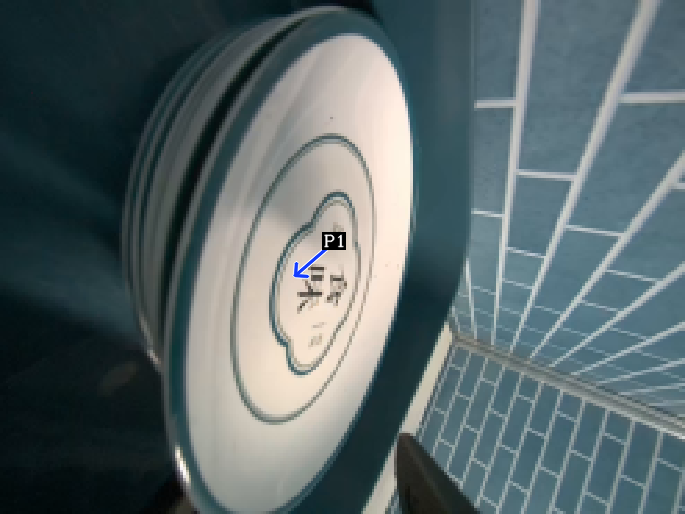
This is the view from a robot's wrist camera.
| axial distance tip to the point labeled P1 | 0.041 metres |
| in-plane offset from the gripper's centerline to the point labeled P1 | 0.002 metres left, then 0.038 metres up |
